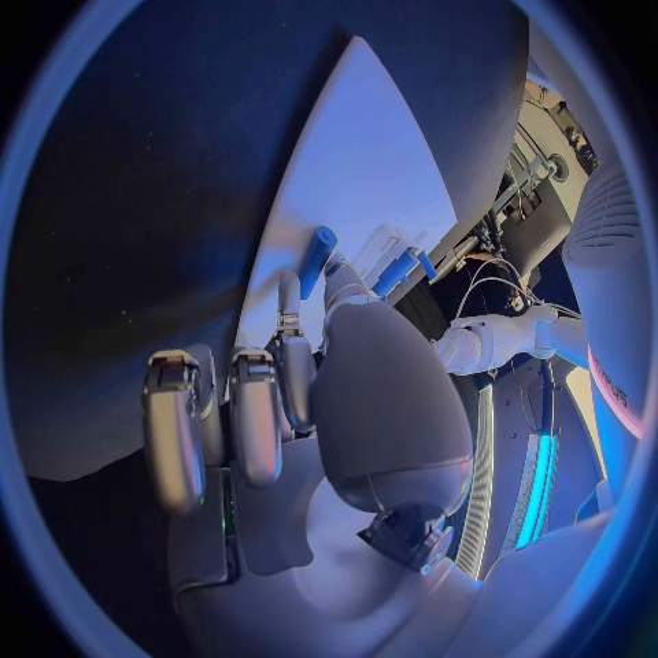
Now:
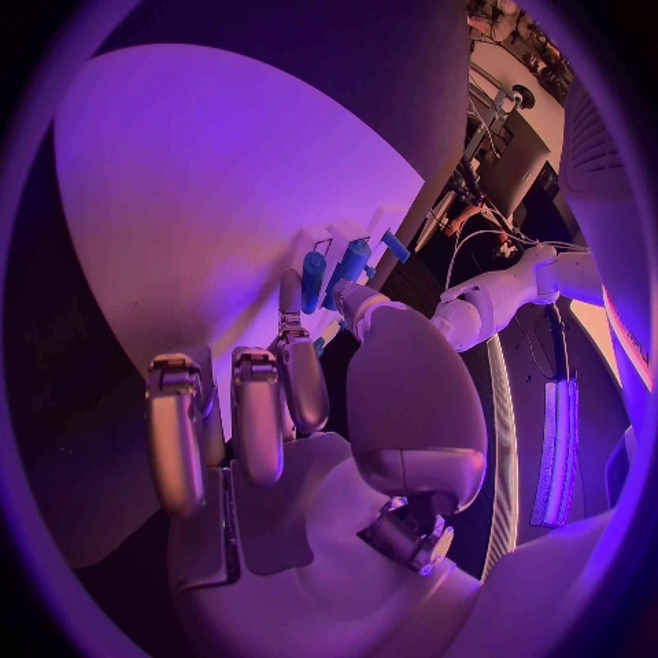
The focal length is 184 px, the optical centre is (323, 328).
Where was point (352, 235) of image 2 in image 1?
[410, 241]
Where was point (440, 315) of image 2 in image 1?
[448, 337]
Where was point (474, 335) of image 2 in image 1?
[474, 363]
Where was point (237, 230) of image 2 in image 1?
[362, 203]
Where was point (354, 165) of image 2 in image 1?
[424, 193]
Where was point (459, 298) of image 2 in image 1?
[467, 328]
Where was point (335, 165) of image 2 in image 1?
[416, 189]
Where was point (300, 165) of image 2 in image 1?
[403, 181]
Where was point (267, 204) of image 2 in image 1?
[380, 196]
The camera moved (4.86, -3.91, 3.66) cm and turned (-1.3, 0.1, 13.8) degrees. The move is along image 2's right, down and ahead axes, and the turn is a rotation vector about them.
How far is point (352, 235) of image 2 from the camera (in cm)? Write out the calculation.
Match in image 1: (410, 241)
Lens distortion: too large to triangulate
Depth ≈ 14.0 cm
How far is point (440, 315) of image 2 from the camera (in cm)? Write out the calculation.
Match in image 1: (448, 337)
Lens distortion: too large to triangulate
Depth ≈ 33.1 cm
